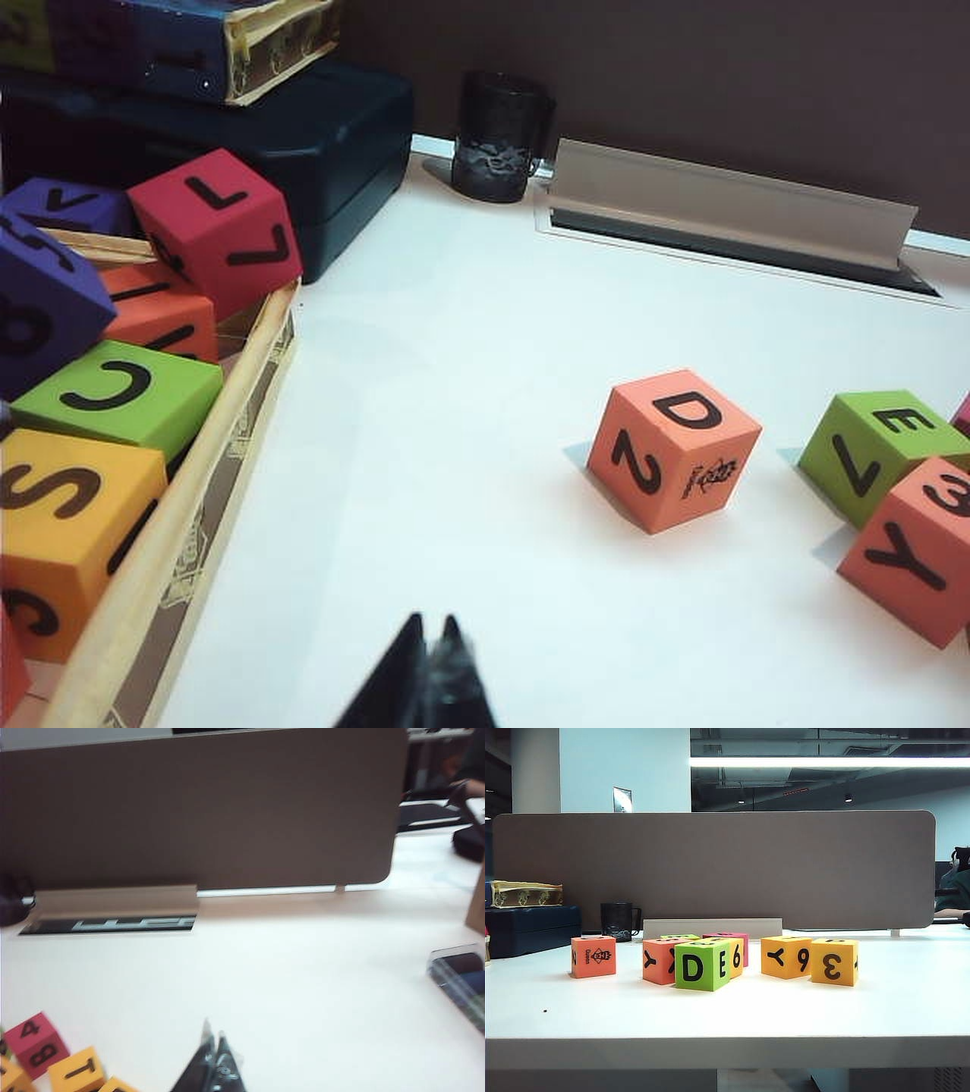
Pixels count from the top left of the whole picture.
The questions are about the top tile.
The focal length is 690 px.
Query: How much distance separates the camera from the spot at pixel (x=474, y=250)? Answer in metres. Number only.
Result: 0.551
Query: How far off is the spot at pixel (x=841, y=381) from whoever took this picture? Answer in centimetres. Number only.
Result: 47.5
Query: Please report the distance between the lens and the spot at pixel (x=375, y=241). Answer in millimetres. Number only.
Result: 531
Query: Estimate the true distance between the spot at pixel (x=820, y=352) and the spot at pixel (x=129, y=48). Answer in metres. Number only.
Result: 0.501
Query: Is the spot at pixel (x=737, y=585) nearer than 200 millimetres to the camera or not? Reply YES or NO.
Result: NO
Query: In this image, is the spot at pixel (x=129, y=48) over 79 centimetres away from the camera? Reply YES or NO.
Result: NO
